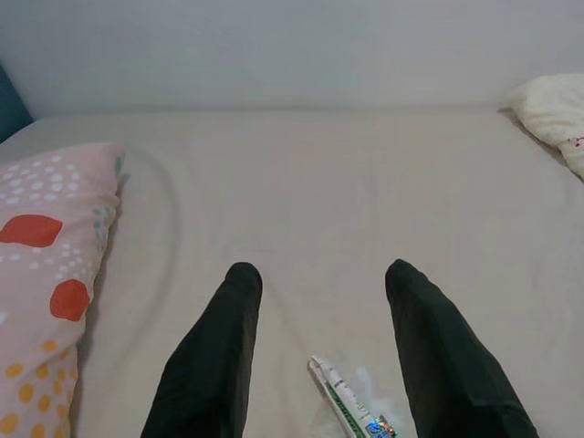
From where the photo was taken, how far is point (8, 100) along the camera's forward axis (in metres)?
0.912

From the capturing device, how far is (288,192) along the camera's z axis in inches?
26.42

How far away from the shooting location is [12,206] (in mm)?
468

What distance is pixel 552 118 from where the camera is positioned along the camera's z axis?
0.744 m

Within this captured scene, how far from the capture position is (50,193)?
0.504m

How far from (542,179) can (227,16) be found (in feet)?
2.331

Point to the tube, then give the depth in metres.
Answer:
[349,411], 0.382 metres

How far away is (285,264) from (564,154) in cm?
56.2

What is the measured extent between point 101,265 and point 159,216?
0.400 ft

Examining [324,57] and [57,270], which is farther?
[324,57]

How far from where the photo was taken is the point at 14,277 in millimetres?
395

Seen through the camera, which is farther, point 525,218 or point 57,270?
point 525,218

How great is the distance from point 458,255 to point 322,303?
0.707 ft

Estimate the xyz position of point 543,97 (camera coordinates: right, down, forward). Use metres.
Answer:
(0.520, -0.261, 0.785)

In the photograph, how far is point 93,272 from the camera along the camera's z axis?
1.589 ft

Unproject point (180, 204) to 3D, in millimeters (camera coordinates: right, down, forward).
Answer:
(-206, -27, 657)

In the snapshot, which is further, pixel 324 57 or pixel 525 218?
pixel 324 57

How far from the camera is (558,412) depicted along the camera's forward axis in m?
0.380
